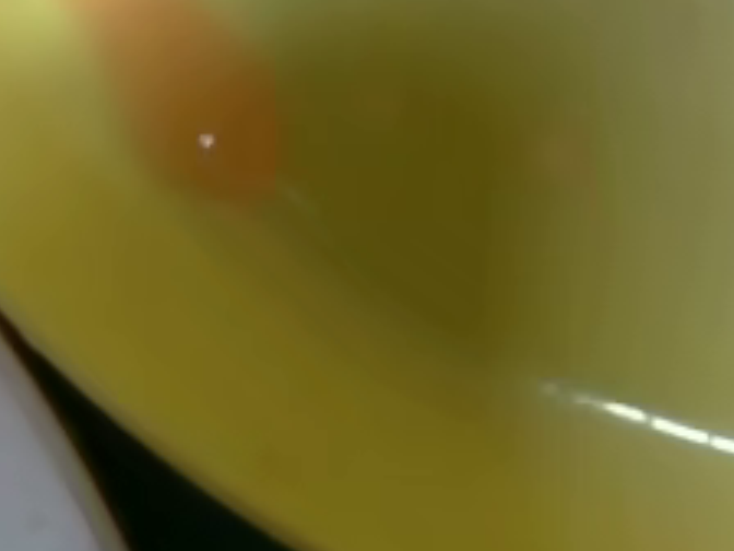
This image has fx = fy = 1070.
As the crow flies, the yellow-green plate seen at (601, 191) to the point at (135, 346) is 4 cm.
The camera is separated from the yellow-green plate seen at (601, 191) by 9 cm.
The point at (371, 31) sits 9 cm from the camera.
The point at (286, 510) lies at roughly 9 cm from the camera.
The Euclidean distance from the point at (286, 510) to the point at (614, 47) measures 4 cm.
